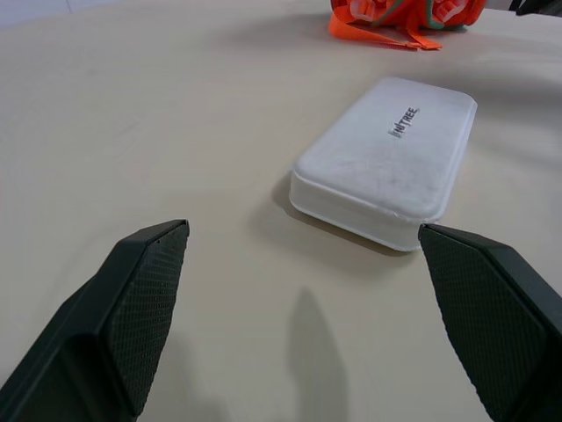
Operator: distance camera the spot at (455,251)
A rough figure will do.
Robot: 3in
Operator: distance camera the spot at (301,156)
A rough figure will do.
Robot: 7in
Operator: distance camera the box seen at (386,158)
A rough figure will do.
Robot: 7in
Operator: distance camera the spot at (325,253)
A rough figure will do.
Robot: 7in
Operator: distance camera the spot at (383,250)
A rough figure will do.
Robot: 7in
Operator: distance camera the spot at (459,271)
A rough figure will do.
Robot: 3in
